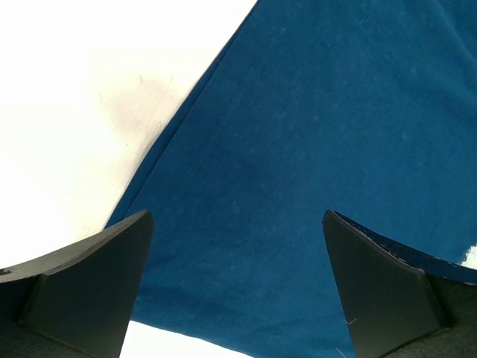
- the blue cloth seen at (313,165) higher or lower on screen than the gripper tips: Higher.
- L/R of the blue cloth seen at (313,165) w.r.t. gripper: Right.
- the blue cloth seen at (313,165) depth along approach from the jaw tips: 0.067 m.
